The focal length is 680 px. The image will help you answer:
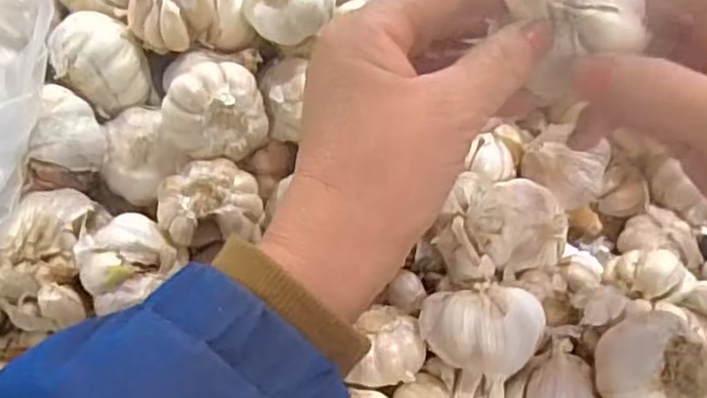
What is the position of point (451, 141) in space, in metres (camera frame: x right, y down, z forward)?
(0.031, -0.018, 0.218)

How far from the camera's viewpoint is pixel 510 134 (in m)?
0.38

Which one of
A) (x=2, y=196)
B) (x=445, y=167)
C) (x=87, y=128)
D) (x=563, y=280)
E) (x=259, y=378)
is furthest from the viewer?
(x=563, y=280)

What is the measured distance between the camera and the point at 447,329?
0.30m

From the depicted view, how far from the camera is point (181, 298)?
0.21 m

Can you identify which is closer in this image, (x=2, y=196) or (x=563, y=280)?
(x=2, y=196)

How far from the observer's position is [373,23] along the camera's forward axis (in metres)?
0.23

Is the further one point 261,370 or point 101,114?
point 101,114

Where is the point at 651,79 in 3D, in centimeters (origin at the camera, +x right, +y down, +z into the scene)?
(9.9, -4.0, 22.7)

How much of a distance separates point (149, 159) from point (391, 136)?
0.486 ft

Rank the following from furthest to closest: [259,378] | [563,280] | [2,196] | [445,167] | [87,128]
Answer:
[563,280]
[87,128]
[2,196]
[445,167]
[259,378]

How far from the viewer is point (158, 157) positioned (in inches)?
12.59

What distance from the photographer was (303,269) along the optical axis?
21.2 cm

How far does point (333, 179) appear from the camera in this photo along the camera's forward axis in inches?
8.54

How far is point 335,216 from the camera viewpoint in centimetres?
21.6

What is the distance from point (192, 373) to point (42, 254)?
0.434 ft

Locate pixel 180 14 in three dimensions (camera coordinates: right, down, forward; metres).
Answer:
(-0.082, -0.088, 0.323)

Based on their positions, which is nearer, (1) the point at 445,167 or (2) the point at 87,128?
(1) the point at 445,167

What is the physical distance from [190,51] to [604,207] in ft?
0.78

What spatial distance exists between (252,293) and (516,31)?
0.430ft

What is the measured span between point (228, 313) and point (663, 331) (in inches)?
7.21

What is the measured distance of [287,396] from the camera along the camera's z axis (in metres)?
0.20
